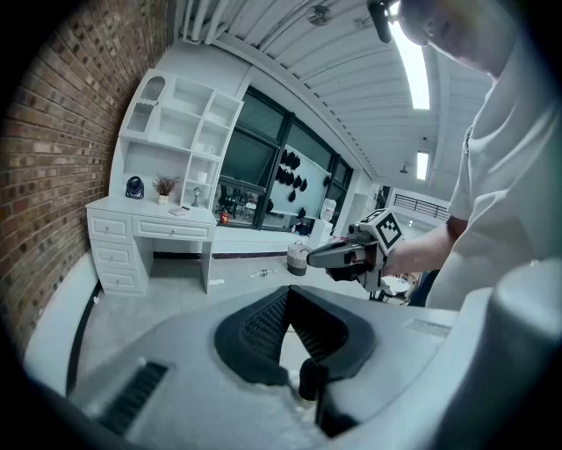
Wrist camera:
Give the depth of pixel <364, 181> relative to the camera.
Answer: about 377 cm
How far off is pixel <306, 238> from pixel <325, 279>?
Answer: about 109 cm
What depth does the camera see pixel <318, 163> at?
Answer: about 284 cm
depth of pixel <277, 241>
Answer: about 233 cm
What's nearer the camera in this picture, pixel <325, 279> or pixel <179, 261>?
Answer: pixel <179, 261>
Pixel <306, 238> is how far from the camera?
Answer: about 292 cm
Estimate how far from the lens pixel <355, 208> is.
Answer: about 352 cm
How far apart are pixel <355, 208> and pixel <277, 241> in real space, point to point?
Answer: about 257 cm
